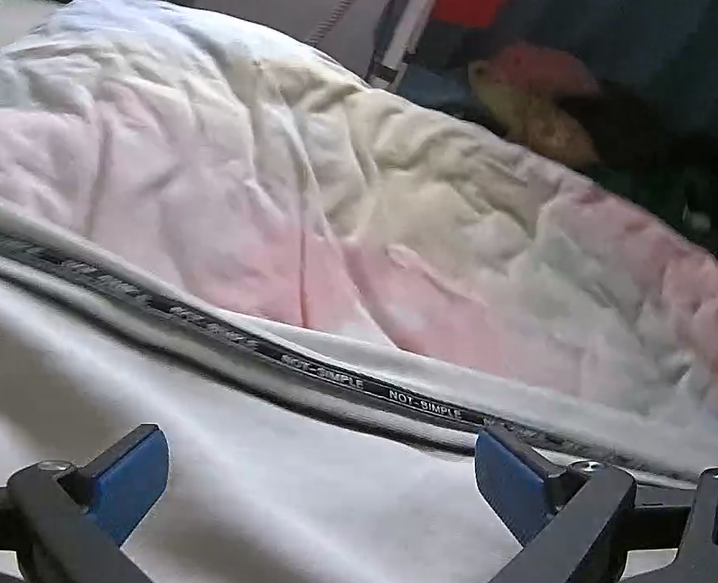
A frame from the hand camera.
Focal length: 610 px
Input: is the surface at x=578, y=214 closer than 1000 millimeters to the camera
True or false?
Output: True.
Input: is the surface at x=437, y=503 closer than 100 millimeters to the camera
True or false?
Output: False.
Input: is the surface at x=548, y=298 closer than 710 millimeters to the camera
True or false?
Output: True.
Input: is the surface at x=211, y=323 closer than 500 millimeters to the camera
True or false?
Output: True.
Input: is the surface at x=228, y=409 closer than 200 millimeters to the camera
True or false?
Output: False.
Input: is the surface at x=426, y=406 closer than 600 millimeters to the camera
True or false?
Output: True.
